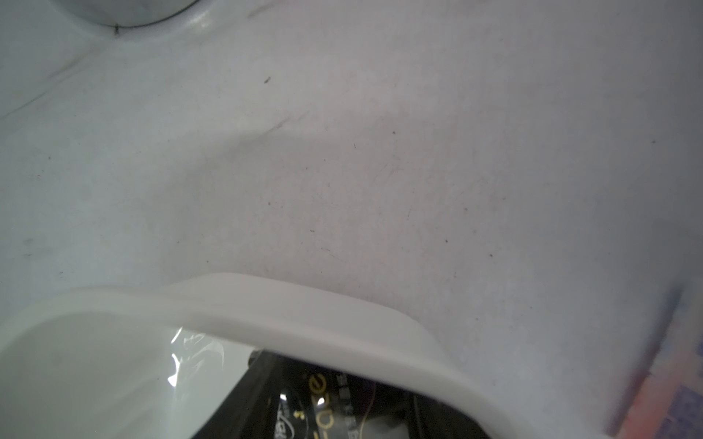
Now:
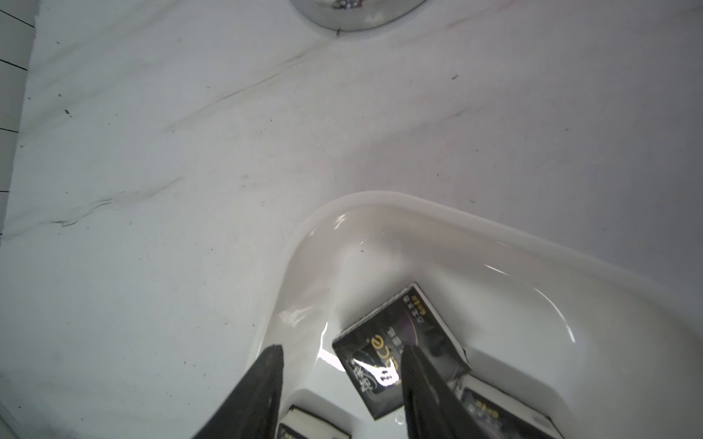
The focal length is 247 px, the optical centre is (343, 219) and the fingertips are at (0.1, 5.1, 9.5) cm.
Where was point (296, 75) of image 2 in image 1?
[70, 92]
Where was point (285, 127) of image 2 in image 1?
[69, 166]
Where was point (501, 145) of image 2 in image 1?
[331, 158]
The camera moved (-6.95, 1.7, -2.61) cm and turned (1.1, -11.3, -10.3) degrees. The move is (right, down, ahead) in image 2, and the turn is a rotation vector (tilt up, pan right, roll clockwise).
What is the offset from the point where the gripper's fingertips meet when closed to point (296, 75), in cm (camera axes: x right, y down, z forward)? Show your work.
Same point in image 1: (70, 92)
Lens distortion: small
Corrected for the turn = (70, 92) rotated by (-1.1, 11.3, 10.3) degrees = (182, 82)
Shift in x = 182 − 296 = -114 px
Pixels from centre = 182 − 343 = -161 px
Depth = (focal length × move right − pixels from centre × move ahead) / shift = (247 × (-6.95) − (-161) × (-2.61)) / (-114) = (-1716.65 − 420.21) / (-114) = -2136.86 / (-114) = 18.7 cm
Right of the camera ≈ -3.6 cm
Down from the camera ≈ -10.2 cm
From the fingertips = (right, down, depth) − fingertips = (-3.6, -10.2, 18.7) − (0.1, 5.1, 9.5) = (-3.7, -15.3, 9.2) cm
If I closed now, would that point be between the fingertips? no
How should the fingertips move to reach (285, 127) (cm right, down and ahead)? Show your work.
Same point in image 1: (69, 166)
Lens distortion: small
Corrected for the turn = (69, 166) rotated by (-1.1, 11.3, 10.3) degrees = (170, 143)
Shift in x = 170 − 285 = -115 px
Pixels from centre = 170 − 343 = -173 px
Depth = (focal length × move right − pixels from centre × move ahead) / shift = (247 × (-6.95) − (-173) × (-2.61)) / (-115) = (-1716.65 − 451.53) / (-115) = -2168.18 / (-115) = 18.9 cm
Right of the camera ≈ -4.5 cm
Down from the camera ≈ -6.6 cm
From the fingertips = (right, down, depth) − fingertips = (-4.5, -6.6, 18.9) − (0.1, 5.1, 9.5) = (-4.6, -11.7, 9.4) cm
If I closed now, would that point be between the fingertips? no
